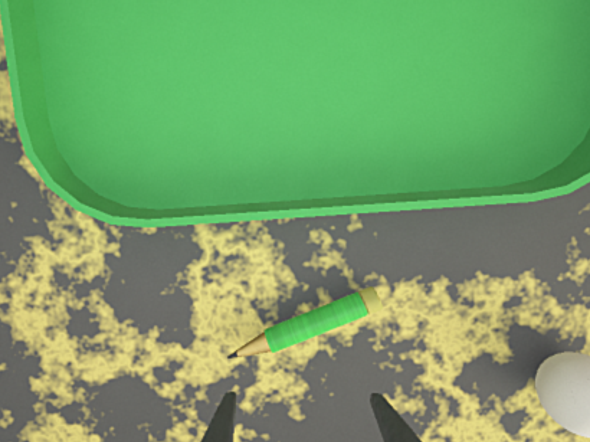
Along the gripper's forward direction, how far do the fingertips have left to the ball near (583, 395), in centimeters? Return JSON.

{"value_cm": 5.4}

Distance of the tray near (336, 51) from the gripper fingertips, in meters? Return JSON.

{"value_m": 0.158}

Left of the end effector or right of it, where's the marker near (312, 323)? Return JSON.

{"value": "right"}

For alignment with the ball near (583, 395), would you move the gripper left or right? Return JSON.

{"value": "right"}

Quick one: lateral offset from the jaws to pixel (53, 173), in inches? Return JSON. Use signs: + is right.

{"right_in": -4.5}

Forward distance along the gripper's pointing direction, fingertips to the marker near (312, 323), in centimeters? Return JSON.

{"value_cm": 7.5}

